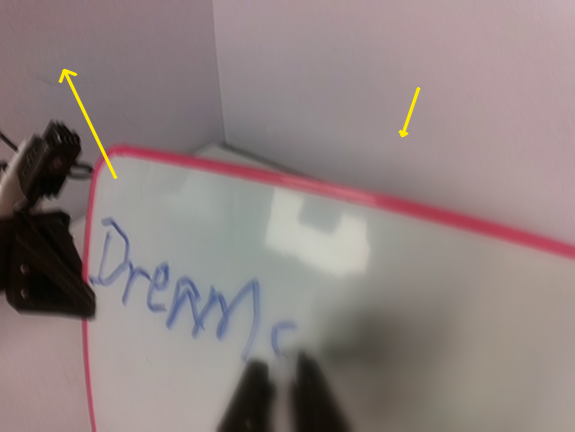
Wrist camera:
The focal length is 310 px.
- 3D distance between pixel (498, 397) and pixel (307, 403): 0.111 meters
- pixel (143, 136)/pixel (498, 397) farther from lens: pixel (143, 136)
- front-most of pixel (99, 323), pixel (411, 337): pixel (411, 337)
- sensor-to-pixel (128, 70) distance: 0.514 meters
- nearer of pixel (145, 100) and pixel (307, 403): pixel (307, 403)
